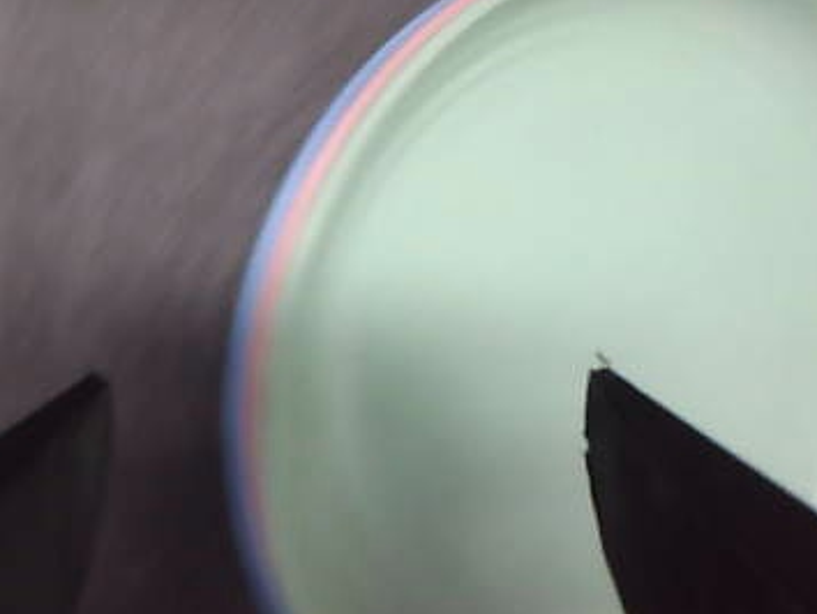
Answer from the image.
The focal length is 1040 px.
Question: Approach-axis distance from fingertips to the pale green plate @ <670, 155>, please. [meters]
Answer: 0.160 meters

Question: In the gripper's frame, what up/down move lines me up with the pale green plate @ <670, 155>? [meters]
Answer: down 0.030 meters

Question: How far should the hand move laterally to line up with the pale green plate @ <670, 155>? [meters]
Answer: right 0.087 meters

